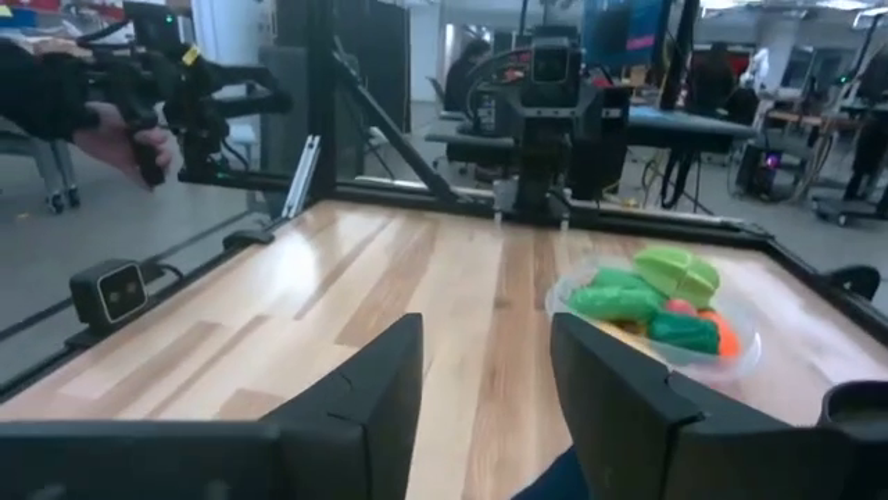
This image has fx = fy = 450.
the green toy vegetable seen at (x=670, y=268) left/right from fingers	7.9 inches to the right
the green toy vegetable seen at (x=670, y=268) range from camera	16.7 inches
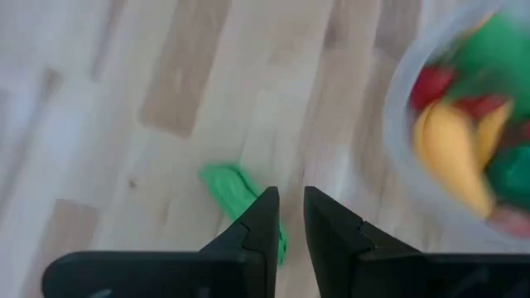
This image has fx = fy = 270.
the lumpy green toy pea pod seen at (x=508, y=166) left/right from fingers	6.1 inches to the right
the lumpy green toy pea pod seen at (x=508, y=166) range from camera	7.2 inches
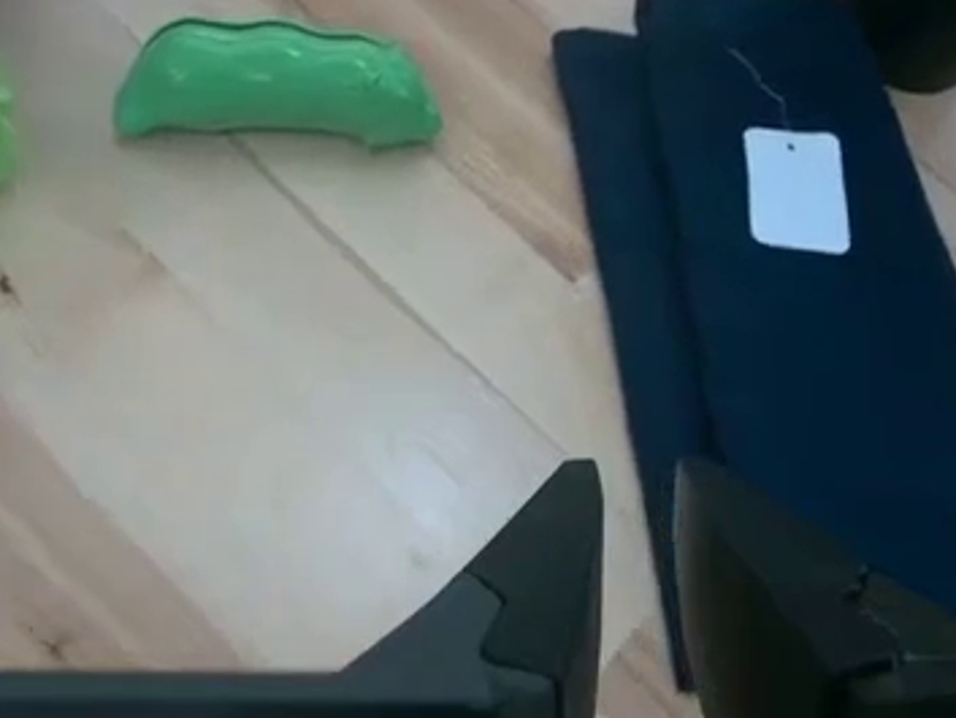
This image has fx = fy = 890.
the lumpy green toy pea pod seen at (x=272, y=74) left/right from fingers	3.6 inches to the left
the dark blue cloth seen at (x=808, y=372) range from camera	10.7 inches
